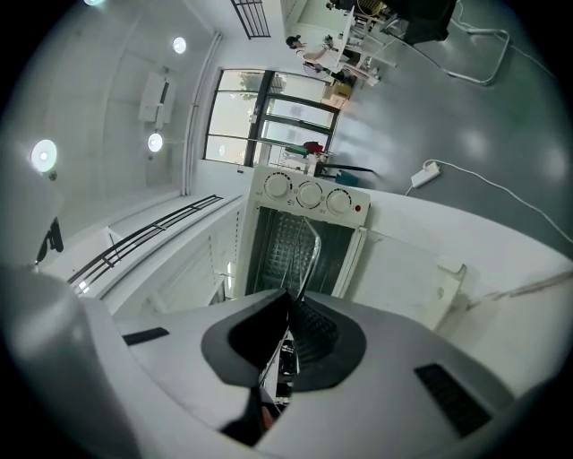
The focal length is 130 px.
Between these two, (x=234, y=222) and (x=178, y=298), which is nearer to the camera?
(x=178, y=298)

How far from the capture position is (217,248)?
350.7 centimetres

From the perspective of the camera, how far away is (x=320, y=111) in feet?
10.823

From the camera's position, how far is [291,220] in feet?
1.698

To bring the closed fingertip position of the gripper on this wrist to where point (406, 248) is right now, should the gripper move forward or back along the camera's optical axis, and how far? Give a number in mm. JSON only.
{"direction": "forward", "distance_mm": 67}

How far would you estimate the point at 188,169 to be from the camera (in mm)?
3731

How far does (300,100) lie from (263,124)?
4.291 ft

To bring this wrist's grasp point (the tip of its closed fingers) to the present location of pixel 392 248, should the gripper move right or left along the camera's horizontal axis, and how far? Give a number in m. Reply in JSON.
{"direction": "right", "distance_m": 0.187}

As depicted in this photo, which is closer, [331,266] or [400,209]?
[400,209]

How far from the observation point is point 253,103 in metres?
3.261

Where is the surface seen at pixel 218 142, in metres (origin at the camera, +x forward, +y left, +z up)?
(3.776, 2.347, 2.759)

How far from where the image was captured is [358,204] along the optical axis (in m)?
0.280

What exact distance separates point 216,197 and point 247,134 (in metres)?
2.293

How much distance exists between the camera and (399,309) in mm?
151

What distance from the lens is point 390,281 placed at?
18.8 centimetres

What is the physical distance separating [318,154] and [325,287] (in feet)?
12.908

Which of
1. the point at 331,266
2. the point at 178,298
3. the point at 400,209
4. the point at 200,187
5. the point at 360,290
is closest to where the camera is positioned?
the point at 400,209

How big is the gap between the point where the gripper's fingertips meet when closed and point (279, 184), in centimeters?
19.9

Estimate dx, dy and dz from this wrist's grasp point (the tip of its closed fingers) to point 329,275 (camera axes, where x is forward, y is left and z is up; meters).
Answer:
(0.267, -0.123, -0.092)

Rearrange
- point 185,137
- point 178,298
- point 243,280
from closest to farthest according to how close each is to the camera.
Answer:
point 243,280 < point 178,298 < point 185,137

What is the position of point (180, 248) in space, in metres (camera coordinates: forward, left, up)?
(1.727, 1.668, -0.351)

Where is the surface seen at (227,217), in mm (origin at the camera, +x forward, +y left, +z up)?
(3306, 1596, 213)

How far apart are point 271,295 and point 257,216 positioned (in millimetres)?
211

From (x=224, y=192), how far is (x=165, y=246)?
10.002 ft

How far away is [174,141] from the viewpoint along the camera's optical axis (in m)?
2.988

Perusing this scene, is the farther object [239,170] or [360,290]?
[239,170]

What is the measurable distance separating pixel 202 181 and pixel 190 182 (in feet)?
1.569
